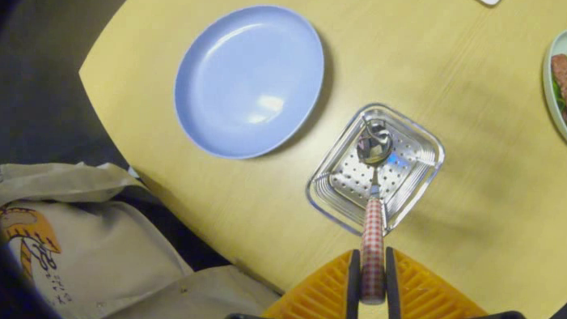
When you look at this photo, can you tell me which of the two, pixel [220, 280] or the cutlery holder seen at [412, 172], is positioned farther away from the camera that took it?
pixel [220, 280]
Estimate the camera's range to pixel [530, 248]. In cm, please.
approximately 22.3 cm
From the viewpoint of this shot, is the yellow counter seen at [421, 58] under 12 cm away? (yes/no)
no
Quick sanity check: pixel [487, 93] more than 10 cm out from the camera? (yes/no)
yes
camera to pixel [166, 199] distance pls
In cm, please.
approximately 40.8 cm
